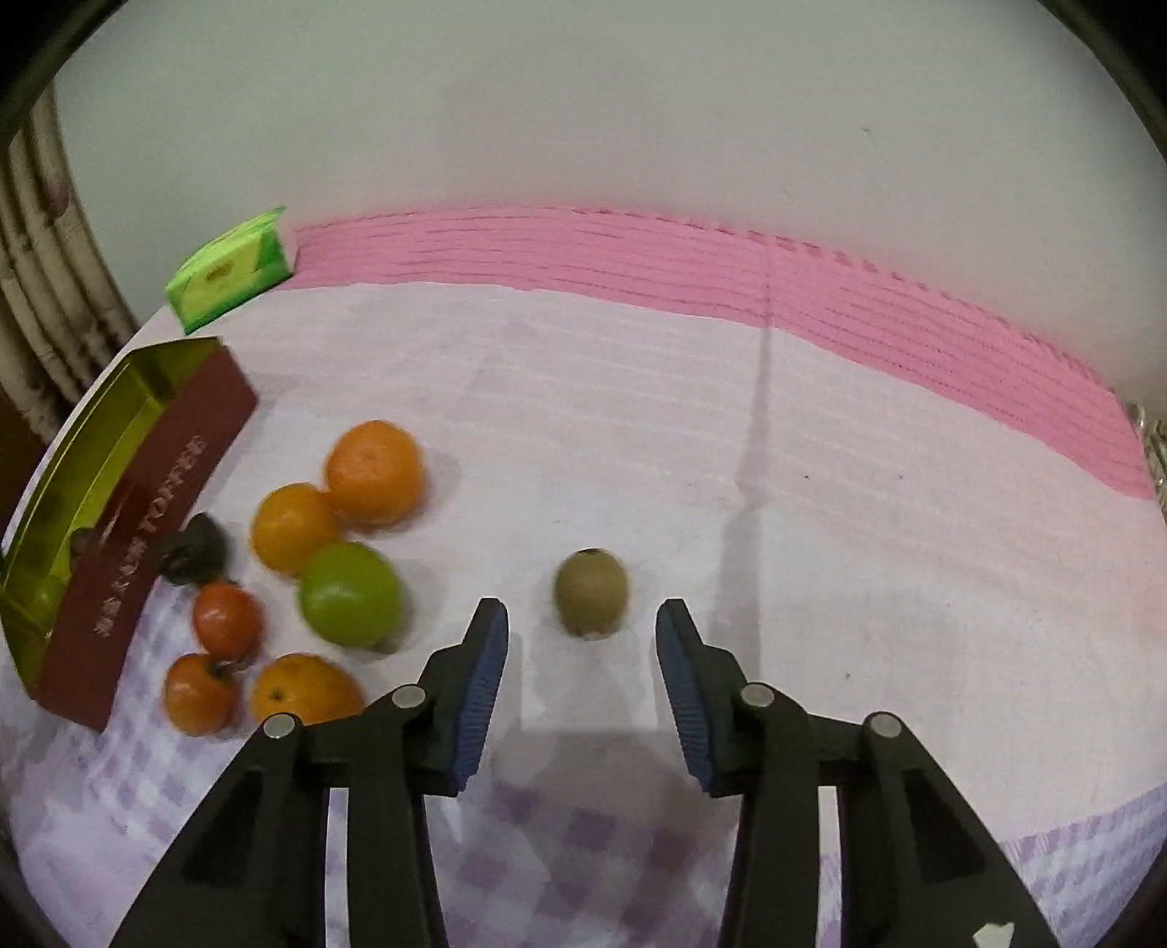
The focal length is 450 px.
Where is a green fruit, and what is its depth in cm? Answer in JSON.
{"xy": [349, 593], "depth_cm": 12.2}
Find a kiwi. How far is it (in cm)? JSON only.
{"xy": [591, 591], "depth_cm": 13.0}
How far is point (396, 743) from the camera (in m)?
0.064
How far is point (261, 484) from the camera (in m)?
0.185
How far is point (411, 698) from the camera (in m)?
0.076
